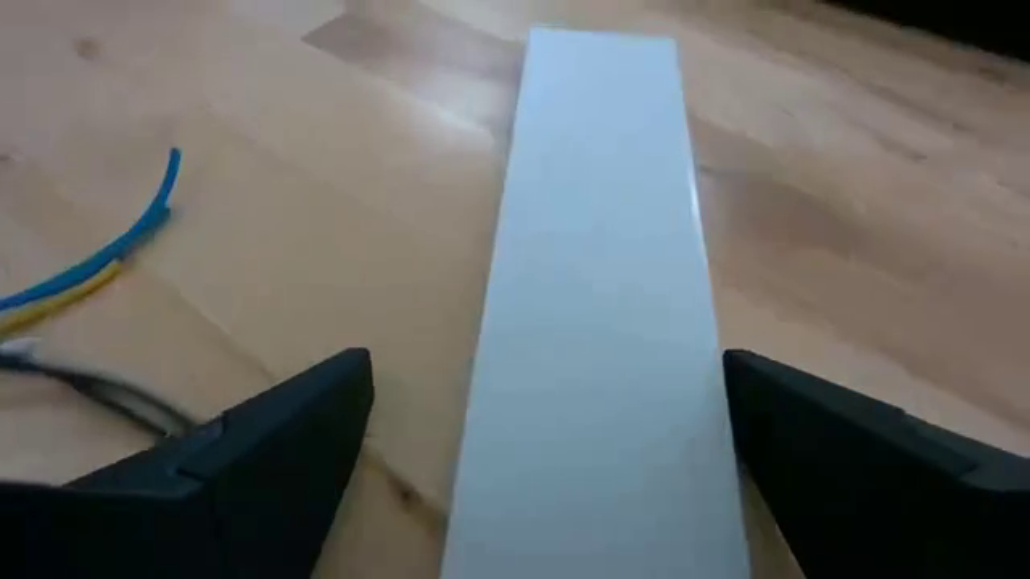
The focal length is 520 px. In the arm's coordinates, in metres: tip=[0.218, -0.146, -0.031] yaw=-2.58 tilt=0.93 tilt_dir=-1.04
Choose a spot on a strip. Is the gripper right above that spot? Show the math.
Strip: pixel (599, 306)
Where the gripper would land: (565, 378)
Offset right in the image ≈ 0.005 m
Offset up in the image ≈ 0.010 m
Image right, in the arm's axes = (cos(yaw), sin(yaw)) = (cos(-2.58), sin(-2.58)) = (-0.846, -0.533)
Image up, in the arm's axes = (-sin(yaw), cos(yaw)) = (0.533, -0.846)
Move = offset right × image right + offset up × image up = 0.005 × (-0.846, -0.533) + 0.010 × (0.533, -0.846) = (0.001, -0.011) m
Target = tip + move = (0.218, -0.146) + (0.001, -0.011) = (0.219, -0.157) m
Distance to move = √(0.001² + (-0.011)²) = 0.011 m
Lined up (within 0.02 m)? 0.011 < 0.02, so yes
